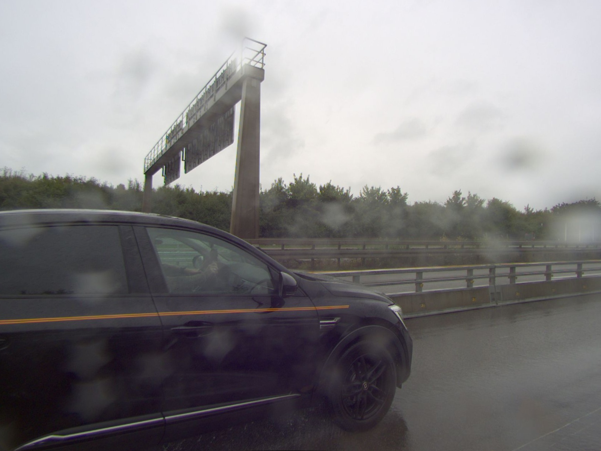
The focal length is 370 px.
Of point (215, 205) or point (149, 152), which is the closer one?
point (149, 152)

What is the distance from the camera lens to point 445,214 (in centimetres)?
5721

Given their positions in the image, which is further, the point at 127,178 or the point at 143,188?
the point at 127,178

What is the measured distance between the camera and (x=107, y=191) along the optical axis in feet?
112

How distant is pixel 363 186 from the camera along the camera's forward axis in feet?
169

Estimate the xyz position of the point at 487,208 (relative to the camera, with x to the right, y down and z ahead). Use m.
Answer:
(31.99, -2.84, 64.52)

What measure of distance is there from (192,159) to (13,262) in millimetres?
21941

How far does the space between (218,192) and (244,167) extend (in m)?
32.4

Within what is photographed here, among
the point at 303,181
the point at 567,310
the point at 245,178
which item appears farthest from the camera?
the point at 303,181

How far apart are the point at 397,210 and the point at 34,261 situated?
51760mm

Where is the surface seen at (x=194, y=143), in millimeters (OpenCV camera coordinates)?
(-6587, -4862, 22769)

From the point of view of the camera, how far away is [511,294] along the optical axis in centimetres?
840

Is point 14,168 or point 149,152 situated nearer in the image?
point 149,152

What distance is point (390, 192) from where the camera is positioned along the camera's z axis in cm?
5416

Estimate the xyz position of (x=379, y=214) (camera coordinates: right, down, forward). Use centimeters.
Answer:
(1061, -137, 4993)

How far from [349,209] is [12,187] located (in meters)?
36.3

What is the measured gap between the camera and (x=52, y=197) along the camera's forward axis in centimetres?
3265

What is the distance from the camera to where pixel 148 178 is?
3411 cm

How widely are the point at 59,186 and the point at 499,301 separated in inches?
1438

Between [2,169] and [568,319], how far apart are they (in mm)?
44786

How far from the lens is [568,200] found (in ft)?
268

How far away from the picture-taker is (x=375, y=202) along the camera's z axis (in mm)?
52301

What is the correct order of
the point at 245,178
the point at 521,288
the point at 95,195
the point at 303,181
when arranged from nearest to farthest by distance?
the point at 521,288 < the point at 245,178 < the point at 95,195 < the point at 303,181
